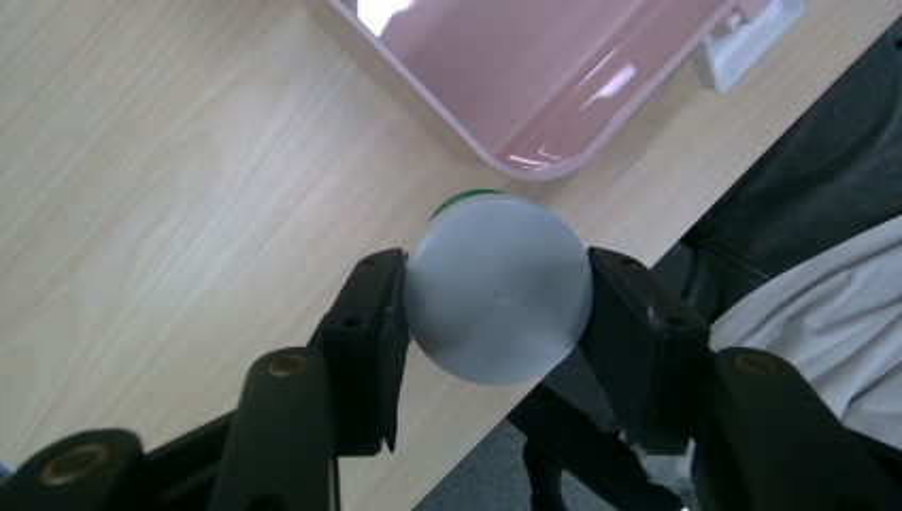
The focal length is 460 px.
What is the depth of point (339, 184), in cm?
27.0
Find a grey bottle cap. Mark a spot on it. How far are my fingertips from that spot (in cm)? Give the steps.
Where the fingertips would meet: pixel (490, 286), depth ≈ 11.4 cm
Grey bottle cap: pixel (498, 271), depth ≈ 9.4 cm
Ahead = object depth - fingertip depth = 9.4 - 11.4 = -2.0 cm
Right of the fingertips ≈ 0.0 cm
Down from the fingertips ≈ -0.4 cm
Distance = sqrt(ahead^2 + right^2 + down^2) = sqrt((-2.0)^2 + 0.0^2 + (-0.4)^2) = 2.0 cm
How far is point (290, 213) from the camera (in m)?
0.271
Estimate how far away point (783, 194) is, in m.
0.382
